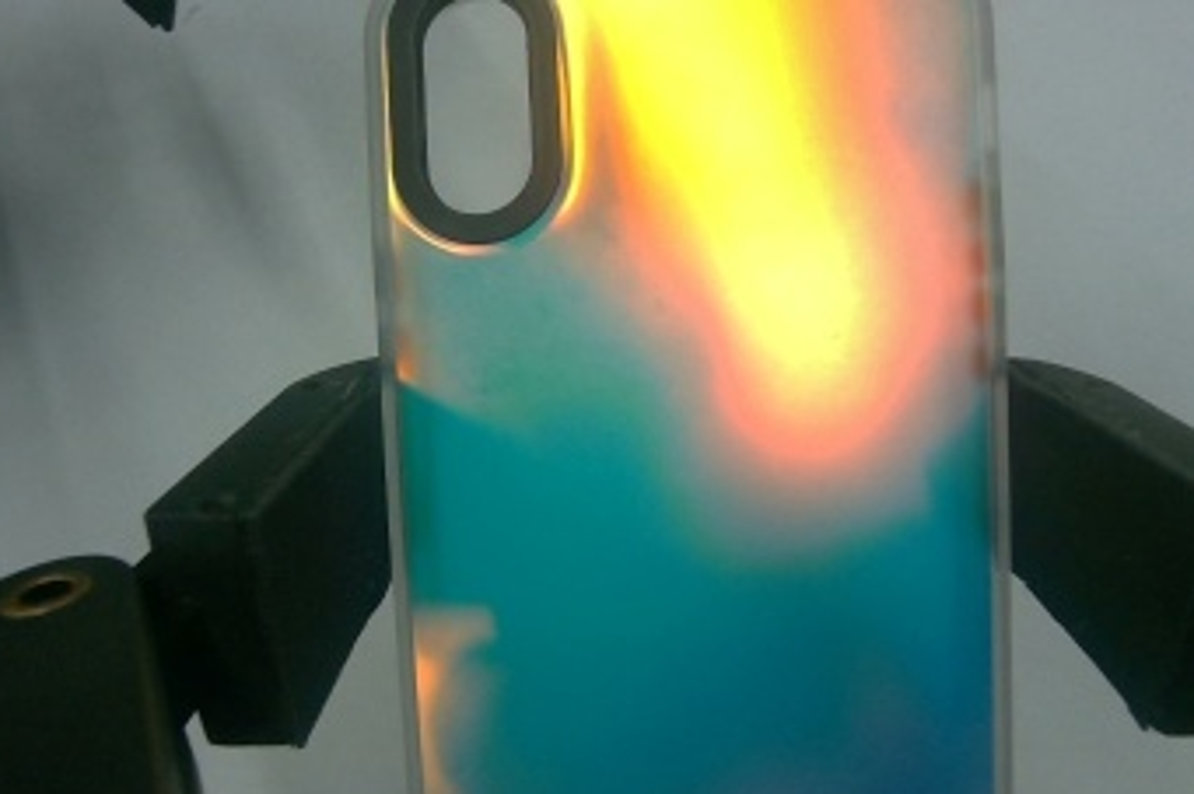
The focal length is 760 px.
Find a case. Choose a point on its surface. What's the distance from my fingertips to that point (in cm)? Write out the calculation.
Where the fingertips would meet: at (699, 463), depth ≈ 11.2 cm
Case: at (688, 526), depth ≈ 8.1 cm
Forward = object depth - fingertip depth = 8.1 - 11.2 = -3.1 cm
Right of the fingertips ≈ -0.4 cm
Down from the fingertips ≈ 0.5 cm
Distance = √(forward² + right² + down²) = √((-3.1)² + (-0.4)² + 0.5²) = 3.2 cm
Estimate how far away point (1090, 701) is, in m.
0.144
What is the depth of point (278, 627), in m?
0.065
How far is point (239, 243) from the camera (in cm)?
22.8
